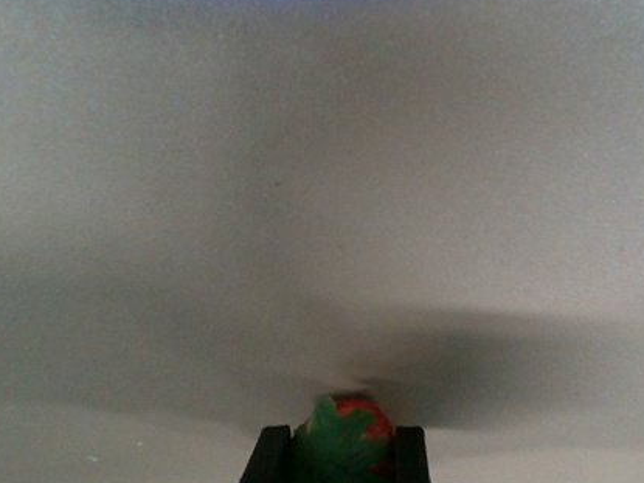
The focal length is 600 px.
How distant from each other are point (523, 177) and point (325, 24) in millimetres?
51

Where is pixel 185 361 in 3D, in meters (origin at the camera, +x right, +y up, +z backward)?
(-0.037, -0.032, -0.167)

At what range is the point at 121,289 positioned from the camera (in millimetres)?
158

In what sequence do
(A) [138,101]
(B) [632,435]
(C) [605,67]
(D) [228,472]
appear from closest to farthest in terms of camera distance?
(C) [605,67]
(A) [138,101]
(B) [632,435]
(D) [228,472]

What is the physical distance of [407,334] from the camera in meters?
0.149

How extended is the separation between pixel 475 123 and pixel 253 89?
0.046 metres

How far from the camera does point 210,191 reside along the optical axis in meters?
0.139

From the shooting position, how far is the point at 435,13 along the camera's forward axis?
11.0 centimetres

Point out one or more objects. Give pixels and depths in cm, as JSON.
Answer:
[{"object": "strawberry", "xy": [345, 482], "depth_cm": 14.6}]

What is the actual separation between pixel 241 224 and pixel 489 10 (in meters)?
0.071

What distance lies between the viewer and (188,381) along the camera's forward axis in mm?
170

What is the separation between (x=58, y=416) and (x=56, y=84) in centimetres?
10.4

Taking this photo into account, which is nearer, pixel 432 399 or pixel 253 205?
pixel 253 205

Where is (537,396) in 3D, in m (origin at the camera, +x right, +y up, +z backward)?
(0.057, -0.041, -0.152)

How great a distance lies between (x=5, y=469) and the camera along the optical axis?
20.5cm

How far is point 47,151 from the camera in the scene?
0.465 feet

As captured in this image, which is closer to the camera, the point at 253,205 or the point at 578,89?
the point at 578,89

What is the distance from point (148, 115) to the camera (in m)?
0.132
